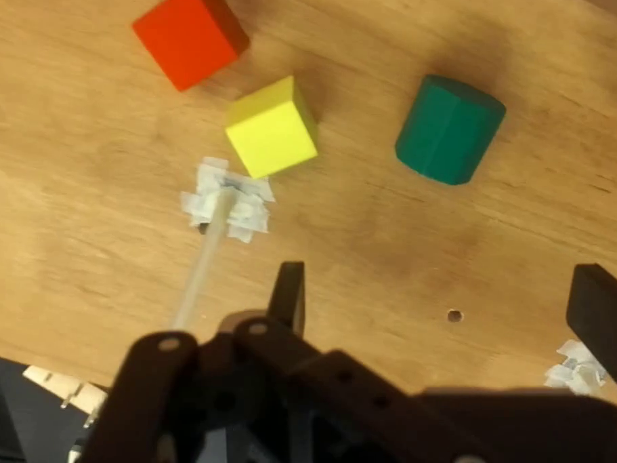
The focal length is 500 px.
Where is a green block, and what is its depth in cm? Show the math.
Position in the image: (450, 129)
Endpoints: (408, 113), (487, 148)
Size in the image = sqrt((487 - 408)^2 + (148 - 113)^2) = 86 px
Real size: about 3.8 cm
Distance from the camera = focal length * real size / size in the image = 500 * 3.8 / 86 = 22.1 cm
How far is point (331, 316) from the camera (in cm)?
31.0
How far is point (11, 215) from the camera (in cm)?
27.8
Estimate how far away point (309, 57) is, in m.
0.234
